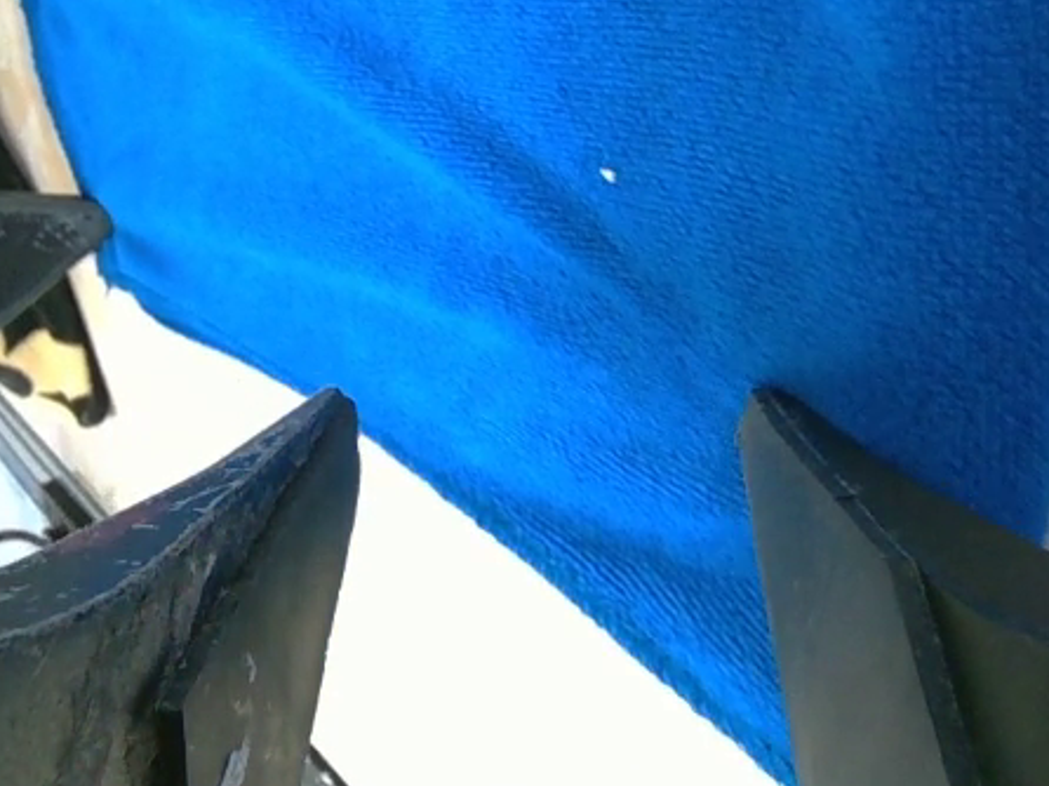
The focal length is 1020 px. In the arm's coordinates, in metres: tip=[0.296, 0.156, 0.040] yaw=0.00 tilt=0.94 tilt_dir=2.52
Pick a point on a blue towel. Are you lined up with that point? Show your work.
Blue towel: pixel (565, 12)
Going straight down, the gripper lands at: (669, 358)
Error right in the picture ≈ -0.021 m
Error up in the picture ≈ 0.052 m
Picture right, in the arm's axes = (cos(yaw), sin(yaw)) = (cos(0.00), sin(0.00)) = (1.000, 0.000)
Picture up, in the arm's axes = (-sin(yaw), cos(yaw)) = (0.000, 1.000)
Move = error right × picture right + error up × picture up = -0.021 × (1.000, 0.000) + 0.052 × (0.000, 1.000) = (-0.021, 0.052) m
New position = tip + move = (0.296, 0.156) + (-0.021, 0.052) = (0.275, 0.208) m
Length of the move = √((-0.021)² + 0.052²) = 0.056 m
Lined up (within 0.02 m)? 0.056 ≥ 0.02, so no
